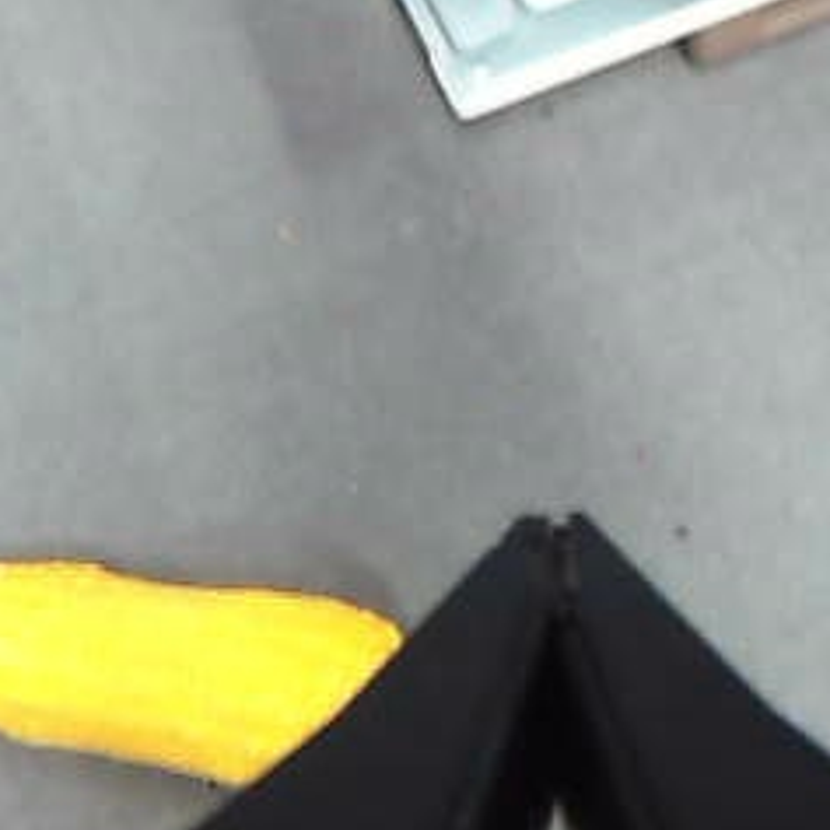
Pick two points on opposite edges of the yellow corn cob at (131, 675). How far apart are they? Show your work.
Physical span ≈ 4.3 cm
Opposite edges: (119, 762), (146, 575)
Span in pixels = √((146 - 119)² + (762 - 575)²) = 189 px
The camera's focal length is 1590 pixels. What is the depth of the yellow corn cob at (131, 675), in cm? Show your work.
Depth = focal length · physical span / span in pixels = 1590 · 4.3 / 189 = 36.2 cm
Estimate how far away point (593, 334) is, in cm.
44.2
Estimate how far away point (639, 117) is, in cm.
47.3
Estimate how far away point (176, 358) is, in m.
0.445
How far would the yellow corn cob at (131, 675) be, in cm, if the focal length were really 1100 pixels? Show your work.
Depth = focal length · physical span / span in pixels = 1100 · 4.3 / 189 = 25.0 cm
